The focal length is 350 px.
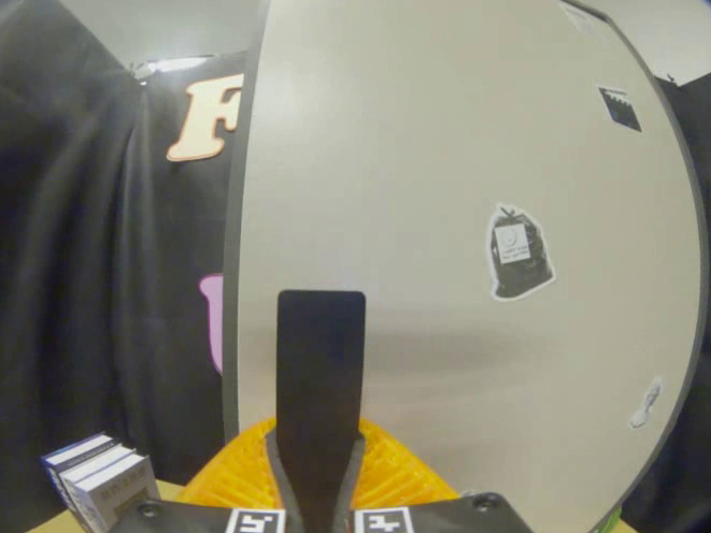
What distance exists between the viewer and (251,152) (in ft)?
0.520

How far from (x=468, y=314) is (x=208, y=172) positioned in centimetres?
75.0

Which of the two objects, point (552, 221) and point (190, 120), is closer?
point (552, 221)

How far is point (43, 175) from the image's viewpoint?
490 mm

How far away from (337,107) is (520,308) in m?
0.145

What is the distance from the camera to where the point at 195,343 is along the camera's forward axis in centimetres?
70.7

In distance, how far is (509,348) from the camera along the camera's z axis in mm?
155

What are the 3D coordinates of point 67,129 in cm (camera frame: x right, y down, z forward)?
(-63.0, -36.2, 53.1)

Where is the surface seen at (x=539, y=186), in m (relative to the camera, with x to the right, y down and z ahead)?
(0.097, -0.048, 0.163)

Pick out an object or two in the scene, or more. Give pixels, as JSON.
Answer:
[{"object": "cabinet door", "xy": [461, 195]}]

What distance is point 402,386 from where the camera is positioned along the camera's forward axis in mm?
151

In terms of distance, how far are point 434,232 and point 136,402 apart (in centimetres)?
88.8

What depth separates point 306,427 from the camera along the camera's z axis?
109mm

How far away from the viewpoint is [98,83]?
0.588 meters

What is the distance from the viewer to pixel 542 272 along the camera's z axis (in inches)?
6.27

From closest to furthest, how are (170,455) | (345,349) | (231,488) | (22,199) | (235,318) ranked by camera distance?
(231,488) → (345,349) → (235,318) → (22,199) → (170,455)

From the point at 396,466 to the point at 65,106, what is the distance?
90.5 cm

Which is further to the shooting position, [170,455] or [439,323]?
[170,455]
